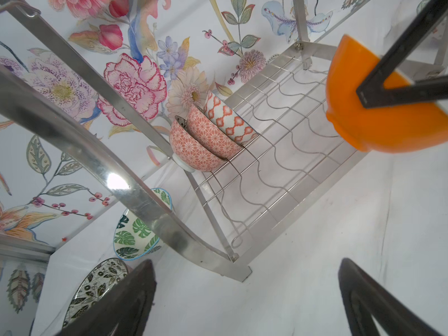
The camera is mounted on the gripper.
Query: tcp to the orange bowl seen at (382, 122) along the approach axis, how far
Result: 5.8 cm
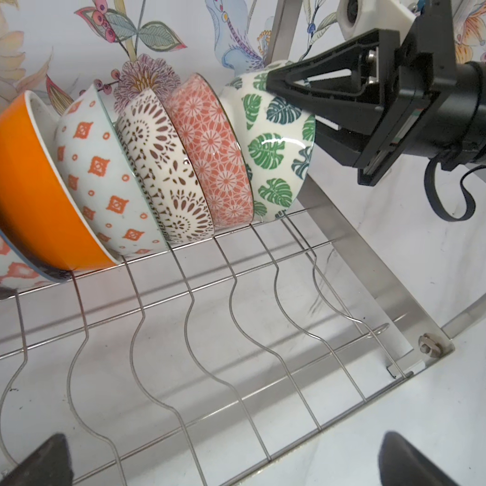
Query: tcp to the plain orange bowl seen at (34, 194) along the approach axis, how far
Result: 10.6 cm
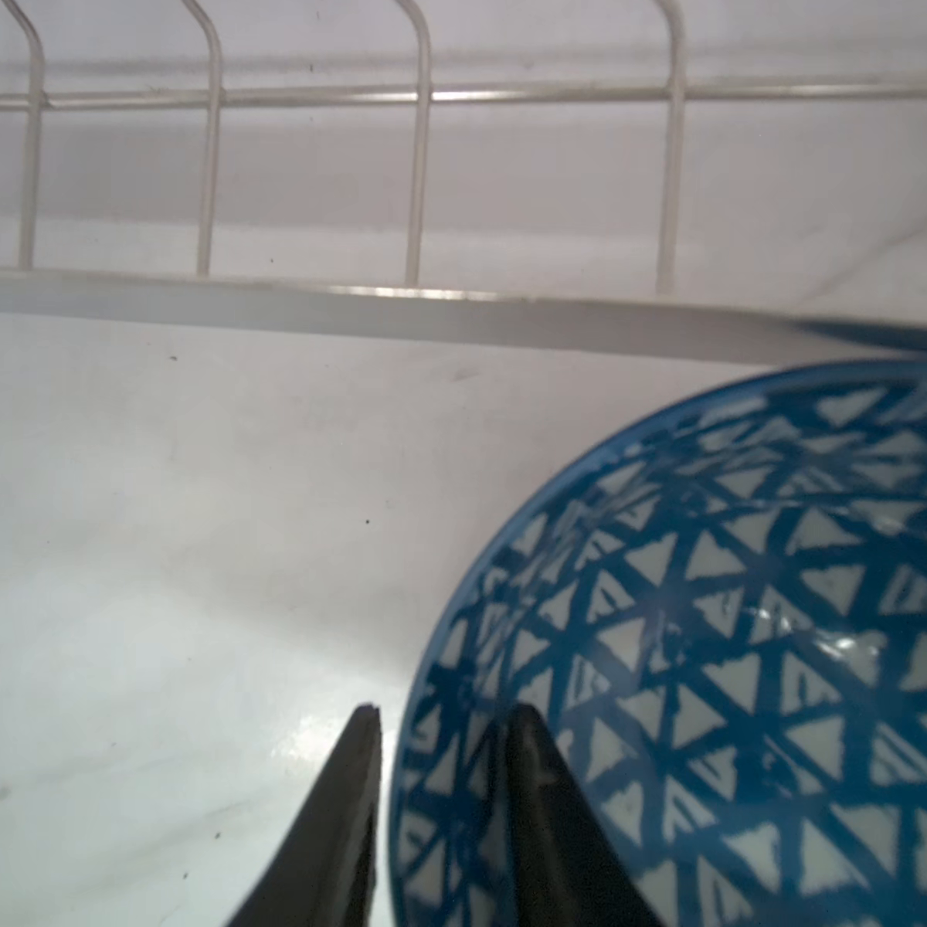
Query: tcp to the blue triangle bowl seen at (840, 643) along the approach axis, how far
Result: 1.6 cm
